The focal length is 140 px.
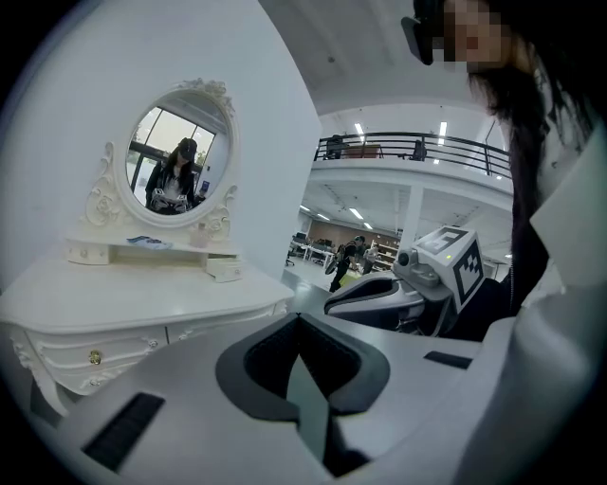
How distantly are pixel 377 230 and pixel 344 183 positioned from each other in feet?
9.616

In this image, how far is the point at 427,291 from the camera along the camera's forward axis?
0.398 ft

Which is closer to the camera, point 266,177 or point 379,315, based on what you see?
point 379,315

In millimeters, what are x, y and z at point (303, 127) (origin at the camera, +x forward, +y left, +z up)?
(922, -13, 879)

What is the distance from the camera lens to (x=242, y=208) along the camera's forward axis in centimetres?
73.7

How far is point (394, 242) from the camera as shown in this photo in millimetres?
4656

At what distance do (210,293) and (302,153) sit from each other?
1084mm

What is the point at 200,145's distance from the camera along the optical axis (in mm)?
487

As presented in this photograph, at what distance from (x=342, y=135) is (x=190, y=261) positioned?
4052 mm

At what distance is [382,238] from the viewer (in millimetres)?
4896

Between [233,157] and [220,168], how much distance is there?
0.083m

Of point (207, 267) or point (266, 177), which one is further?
point (266, 177)

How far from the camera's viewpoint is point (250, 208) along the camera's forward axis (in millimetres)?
783

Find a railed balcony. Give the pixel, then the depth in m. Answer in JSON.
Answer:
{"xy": [417, 147], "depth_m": 2.191}

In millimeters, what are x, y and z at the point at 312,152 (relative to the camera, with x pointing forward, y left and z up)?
(1100, -95, 770)

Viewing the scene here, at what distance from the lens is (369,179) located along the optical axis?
248.4cm

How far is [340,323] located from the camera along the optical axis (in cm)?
8.4
